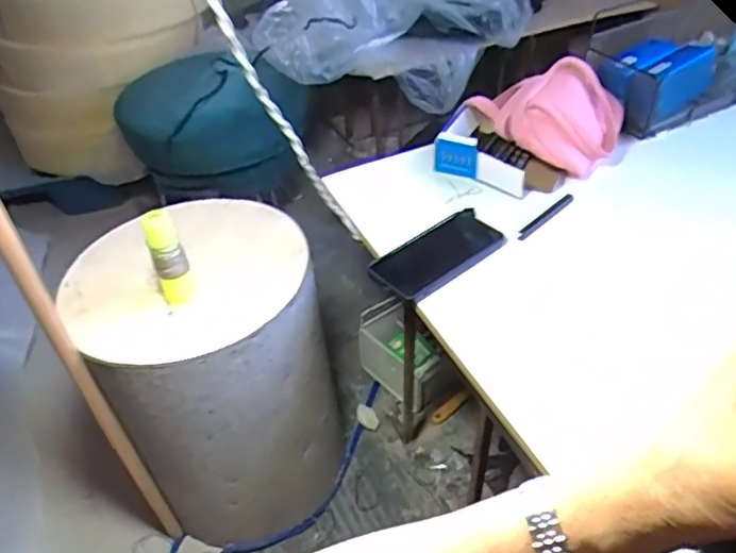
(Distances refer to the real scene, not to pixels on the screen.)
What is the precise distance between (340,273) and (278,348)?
2.137 ft

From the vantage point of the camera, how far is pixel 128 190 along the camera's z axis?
4.291 feet

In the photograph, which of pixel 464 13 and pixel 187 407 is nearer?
pixel 187 407

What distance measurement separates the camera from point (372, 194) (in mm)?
976

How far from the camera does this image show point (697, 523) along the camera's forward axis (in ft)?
0.690

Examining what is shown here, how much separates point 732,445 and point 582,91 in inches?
25.03

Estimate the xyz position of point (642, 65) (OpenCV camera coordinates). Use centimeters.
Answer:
(37.9, -29.1, 84.3)

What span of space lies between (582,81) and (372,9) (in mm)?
440

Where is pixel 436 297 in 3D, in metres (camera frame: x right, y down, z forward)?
(0.078, 0.024, 0.695)

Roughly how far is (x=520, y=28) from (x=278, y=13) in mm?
439

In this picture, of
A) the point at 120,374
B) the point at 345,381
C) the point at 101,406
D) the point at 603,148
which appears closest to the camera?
the point at 120,374

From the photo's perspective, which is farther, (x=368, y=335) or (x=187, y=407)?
(x=368, y=335)

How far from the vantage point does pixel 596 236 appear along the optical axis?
780 mm

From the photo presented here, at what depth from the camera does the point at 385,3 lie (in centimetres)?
108.0

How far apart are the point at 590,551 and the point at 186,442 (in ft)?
1.962

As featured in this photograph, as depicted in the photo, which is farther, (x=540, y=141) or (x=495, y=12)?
(x=495, y=12)

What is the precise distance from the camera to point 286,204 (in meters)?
1.347

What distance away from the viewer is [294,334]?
710mm

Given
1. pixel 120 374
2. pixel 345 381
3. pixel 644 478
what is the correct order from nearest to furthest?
1. pixel 644 478
2. pixel 120 374
3. pixel 345 381

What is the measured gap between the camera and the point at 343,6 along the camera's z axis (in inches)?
41.05

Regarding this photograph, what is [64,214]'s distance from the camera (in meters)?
1.342

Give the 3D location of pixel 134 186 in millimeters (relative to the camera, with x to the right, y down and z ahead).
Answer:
(-497, -191, 1300)

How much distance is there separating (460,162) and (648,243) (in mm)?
268
